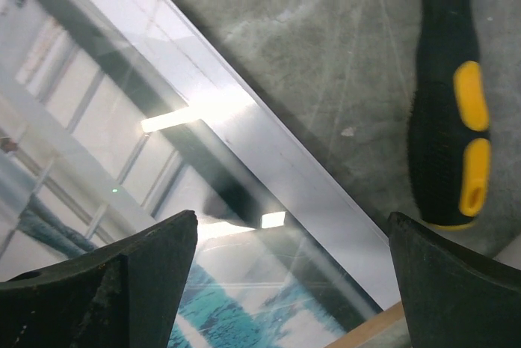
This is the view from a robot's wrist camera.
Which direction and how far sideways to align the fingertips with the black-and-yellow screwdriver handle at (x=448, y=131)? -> 56 millimeters to the right or so.
